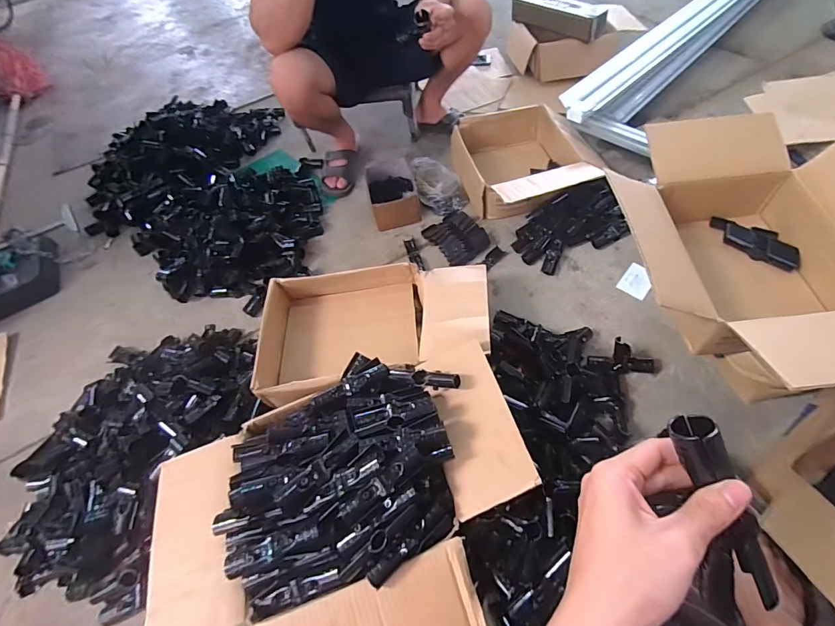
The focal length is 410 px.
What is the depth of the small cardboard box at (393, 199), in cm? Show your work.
Edge pixels: (383, 160), (400, 227)
Actual span ≈ 21.0 cm
Apparent span = √((400 − 383)² + (227 − 160)²) = 69 px
Distance from the camera = focal length × actual span / apparent span = 410 × 21.0 / 69 = 124.8 cm
